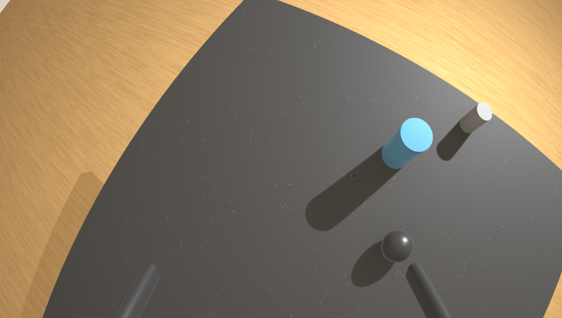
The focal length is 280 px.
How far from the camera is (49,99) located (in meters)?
1.42

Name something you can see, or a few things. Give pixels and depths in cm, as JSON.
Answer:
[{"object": "cylinder", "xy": [407, 143], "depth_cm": 27.2}, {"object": "ball", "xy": [397, 246], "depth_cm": 28.7}]

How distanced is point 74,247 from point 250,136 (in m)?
0.34

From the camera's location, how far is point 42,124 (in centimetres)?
137.5

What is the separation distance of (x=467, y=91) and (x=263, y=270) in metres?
1.37

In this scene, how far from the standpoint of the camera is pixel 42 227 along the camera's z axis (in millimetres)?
1197

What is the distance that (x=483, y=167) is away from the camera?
33.4cm

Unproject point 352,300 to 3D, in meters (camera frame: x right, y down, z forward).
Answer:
(0.089, 0.174, 0.311)

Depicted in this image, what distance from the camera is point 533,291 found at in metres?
0.28

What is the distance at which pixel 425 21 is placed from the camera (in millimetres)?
1301

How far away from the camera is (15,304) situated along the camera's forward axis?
3.559 ft

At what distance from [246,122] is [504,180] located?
39.0 centimetres

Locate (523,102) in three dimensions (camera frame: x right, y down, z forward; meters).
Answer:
(1.338, -0.313, 1.135)

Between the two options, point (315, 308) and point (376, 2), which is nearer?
point (315, 308)

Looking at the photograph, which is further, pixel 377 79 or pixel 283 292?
pixel 377 79

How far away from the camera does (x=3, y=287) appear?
1118mm

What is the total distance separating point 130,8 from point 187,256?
73.50 inches
